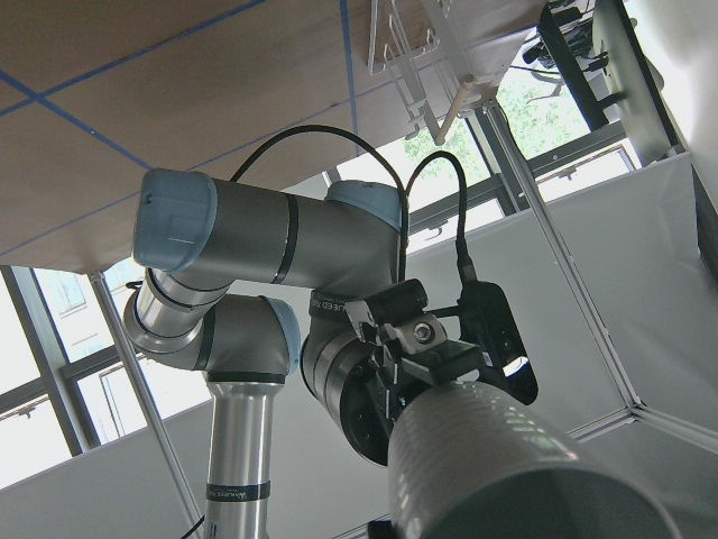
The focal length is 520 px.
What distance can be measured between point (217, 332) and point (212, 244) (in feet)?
0.741

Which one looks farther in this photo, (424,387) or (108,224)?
(108,224)

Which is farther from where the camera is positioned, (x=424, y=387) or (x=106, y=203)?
(x=106, y=203)

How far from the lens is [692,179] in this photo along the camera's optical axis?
265.7 centimetres

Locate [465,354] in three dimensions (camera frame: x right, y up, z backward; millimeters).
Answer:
(47, -36, -232)

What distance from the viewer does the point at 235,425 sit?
59.7cm

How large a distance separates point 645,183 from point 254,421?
8.682 ft

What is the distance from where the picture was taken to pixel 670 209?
2.653 metres

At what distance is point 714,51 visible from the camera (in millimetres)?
2142

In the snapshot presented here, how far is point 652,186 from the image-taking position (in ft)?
8.672

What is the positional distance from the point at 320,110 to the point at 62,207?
1.661 ft

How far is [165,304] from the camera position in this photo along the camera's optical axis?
1.521ft

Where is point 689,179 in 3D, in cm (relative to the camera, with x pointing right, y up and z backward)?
(168.2, 47.6, -265.2)

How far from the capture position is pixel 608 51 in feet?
3.407

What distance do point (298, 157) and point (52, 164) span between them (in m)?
0.556

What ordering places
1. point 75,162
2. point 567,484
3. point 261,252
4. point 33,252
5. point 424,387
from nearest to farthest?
point 567,484, point 424,387, point 261,252, point 75,162, point 33,252

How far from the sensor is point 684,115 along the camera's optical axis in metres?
2.543

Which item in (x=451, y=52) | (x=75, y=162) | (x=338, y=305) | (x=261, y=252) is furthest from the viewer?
(x=75, y=162)

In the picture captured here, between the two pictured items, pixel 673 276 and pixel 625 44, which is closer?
pixel 625 44

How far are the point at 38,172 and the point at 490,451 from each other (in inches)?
33.35

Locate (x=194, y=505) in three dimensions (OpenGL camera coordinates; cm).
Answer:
(-42.7, -60.4, -134.9)

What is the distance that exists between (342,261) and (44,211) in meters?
0.740

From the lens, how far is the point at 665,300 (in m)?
2.667
